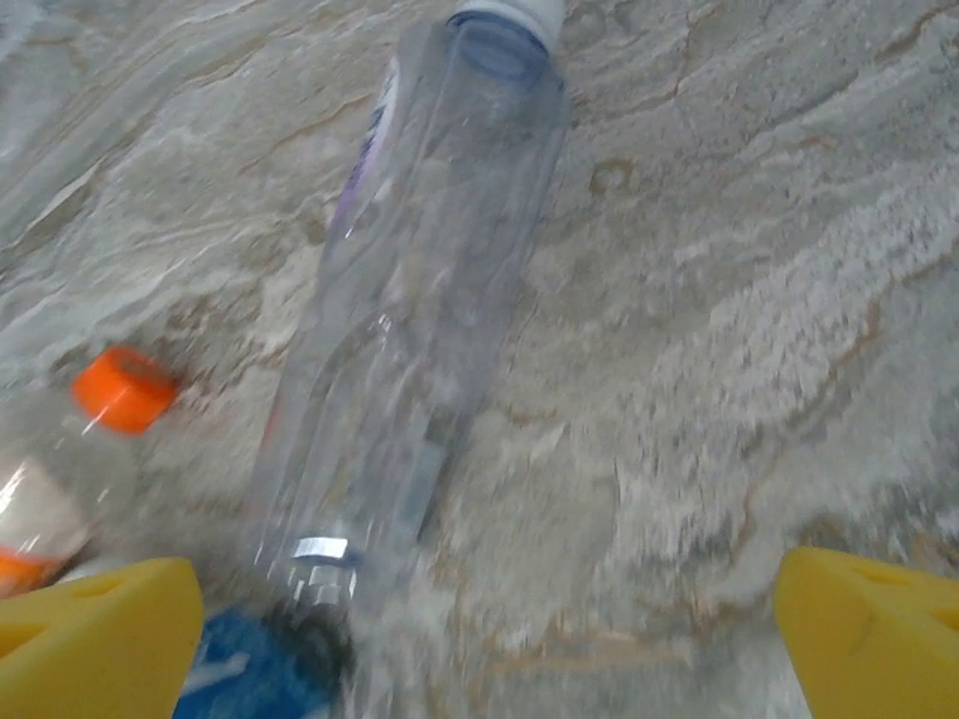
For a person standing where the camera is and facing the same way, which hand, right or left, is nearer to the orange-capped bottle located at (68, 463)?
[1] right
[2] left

2

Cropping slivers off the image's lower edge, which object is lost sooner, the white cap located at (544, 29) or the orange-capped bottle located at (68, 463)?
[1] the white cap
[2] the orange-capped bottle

2

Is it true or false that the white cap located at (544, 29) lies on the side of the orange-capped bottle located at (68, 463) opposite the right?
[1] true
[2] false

2

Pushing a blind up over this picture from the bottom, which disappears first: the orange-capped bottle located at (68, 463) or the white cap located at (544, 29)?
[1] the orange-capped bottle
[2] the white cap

1

